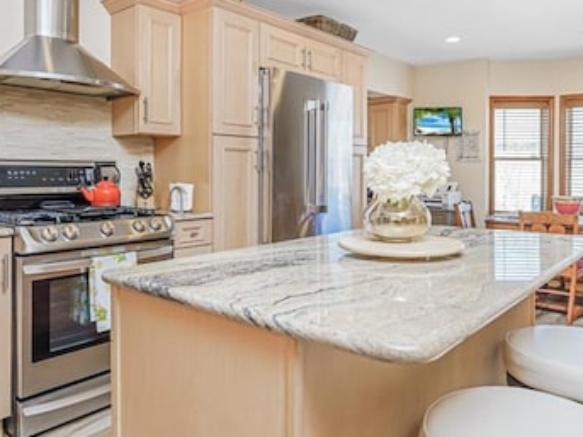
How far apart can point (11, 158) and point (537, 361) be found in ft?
8.83

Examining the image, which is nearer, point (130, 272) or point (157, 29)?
point (130, 272)

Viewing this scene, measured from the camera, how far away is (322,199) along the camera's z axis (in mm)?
3634

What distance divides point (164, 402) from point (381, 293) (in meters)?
0.57

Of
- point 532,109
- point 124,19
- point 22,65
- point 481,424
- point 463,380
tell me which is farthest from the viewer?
point 532,109

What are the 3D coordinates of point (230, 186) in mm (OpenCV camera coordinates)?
(-387, -214, 3175)

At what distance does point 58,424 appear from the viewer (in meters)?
2.40

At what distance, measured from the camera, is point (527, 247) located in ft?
5.84

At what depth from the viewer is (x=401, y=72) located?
234 inches

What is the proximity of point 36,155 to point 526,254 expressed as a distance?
102 inches

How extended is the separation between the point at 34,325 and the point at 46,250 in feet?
1.10

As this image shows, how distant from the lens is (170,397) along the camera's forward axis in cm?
118

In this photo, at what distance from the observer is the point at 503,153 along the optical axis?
19.3 ft

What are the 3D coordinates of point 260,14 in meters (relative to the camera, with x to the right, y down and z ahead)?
(-0.20, -1.38, 3.24)

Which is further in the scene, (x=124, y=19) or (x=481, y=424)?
(x=124, y=19)

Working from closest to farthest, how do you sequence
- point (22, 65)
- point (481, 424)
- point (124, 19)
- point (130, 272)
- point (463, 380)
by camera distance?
point (481, 424) → point (130, 272) → point (463, 380) → point (22, 65) → point (124, 19)

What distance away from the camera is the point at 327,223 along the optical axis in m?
3.71

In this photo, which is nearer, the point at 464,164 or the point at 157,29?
the point at 157,29

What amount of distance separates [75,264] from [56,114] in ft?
3.52

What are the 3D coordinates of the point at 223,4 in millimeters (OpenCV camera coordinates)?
(-423, -1342, 3008)

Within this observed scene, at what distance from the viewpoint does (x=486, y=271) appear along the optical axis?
1327mm

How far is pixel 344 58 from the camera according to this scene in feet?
13.1

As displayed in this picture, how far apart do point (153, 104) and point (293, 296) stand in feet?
7.81
